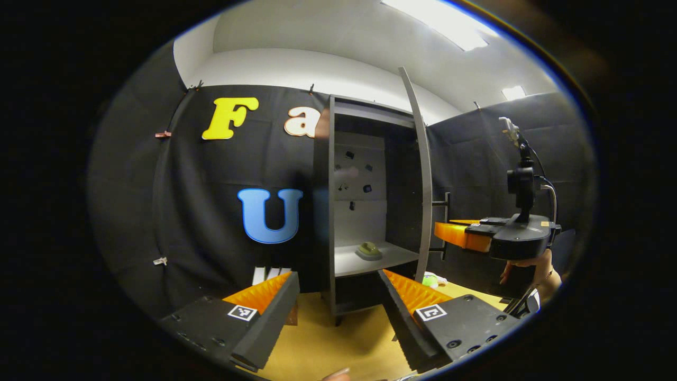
The depth at point (382, 114) is 0.545 metres.
Of the pair point (283, 296) and point (473, 190), the one farther out is point (473, 190).
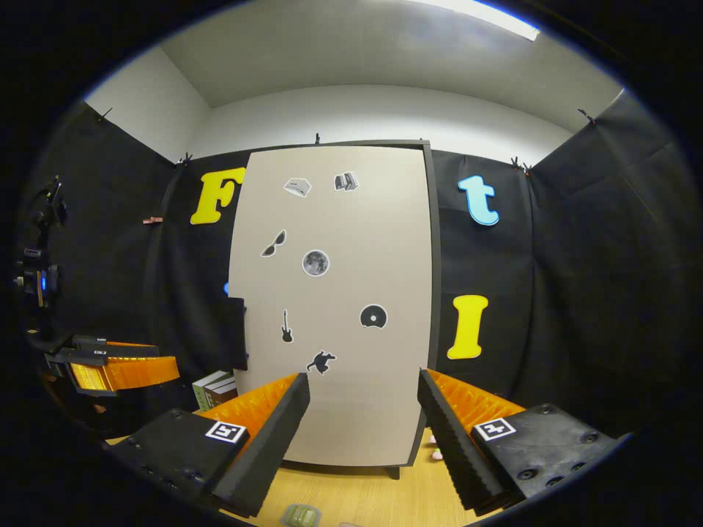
The depth at point (403, 136) is 1.051 metres.
Of the pair point (214, 335) and point (288, 163), the one farther out is point (214, 335).
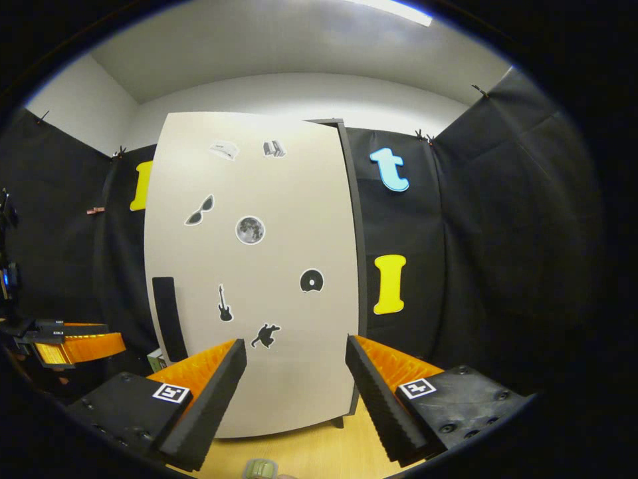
The depth at point (399, 177) is 0.982 metres.
Of the pair point (361, 108) and point (209, 311), the one farther out is point (361, 108).
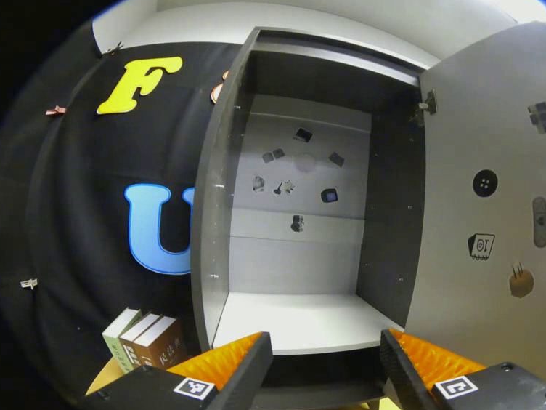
The depth at point (438, 223) is 0.297 metres.
Of the pair point (211, 357) and point (320, 252), the one farther out is point (320, 252).
